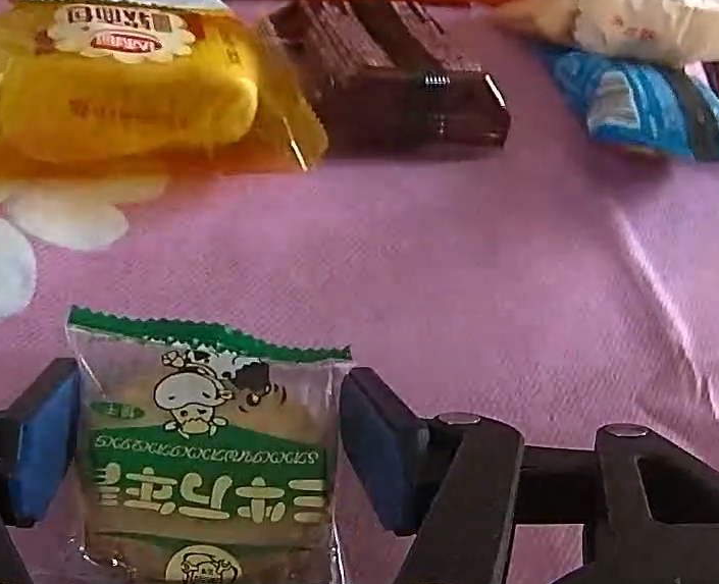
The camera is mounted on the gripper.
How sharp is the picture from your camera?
Somewhat soft and grainy

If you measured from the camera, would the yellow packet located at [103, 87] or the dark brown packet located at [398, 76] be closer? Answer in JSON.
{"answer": "yellow packet"}

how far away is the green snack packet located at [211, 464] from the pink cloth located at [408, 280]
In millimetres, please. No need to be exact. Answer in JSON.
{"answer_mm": 94}

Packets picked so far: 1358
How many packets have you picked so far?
I have picked 1358 packets so far.

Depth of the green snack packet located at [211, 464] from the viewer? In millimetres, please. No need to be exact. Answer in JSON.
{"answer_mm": 132}

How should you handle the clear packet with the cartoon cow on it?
Grip gently to avoid crushing it

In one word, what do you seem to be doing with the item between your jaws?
Grasping

